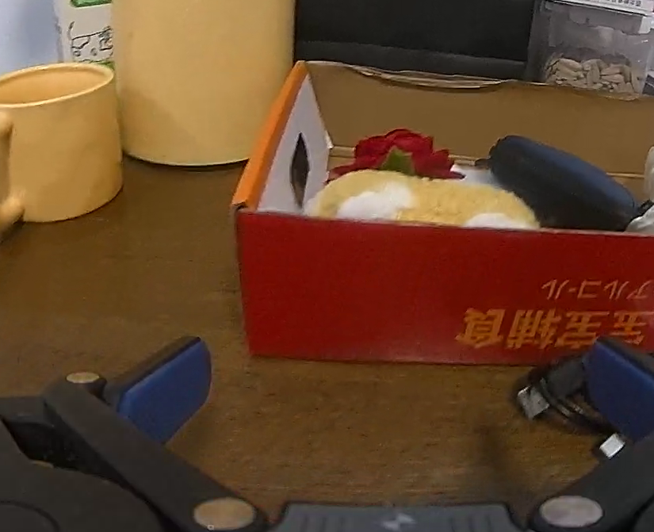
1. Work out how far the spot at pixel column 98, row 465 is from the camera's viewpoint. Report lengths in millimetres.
It's about 79 mm away.
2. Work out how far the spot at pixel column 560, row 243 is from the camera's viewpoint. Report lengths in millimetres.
It's about 206 mm away.
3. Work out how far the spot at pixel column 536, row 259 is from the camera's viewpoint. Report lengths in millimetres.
It's about 211 mm away.
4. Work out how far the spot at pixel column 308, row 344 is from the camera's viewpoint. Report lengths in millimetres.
It's about 242 mm away.
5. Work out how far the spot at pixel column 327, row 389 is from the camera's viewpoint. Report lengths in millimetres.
It's about 234 mm away.
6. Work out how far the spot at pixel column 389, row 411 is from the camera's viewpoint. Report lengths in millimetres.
It's about 225 mm away.
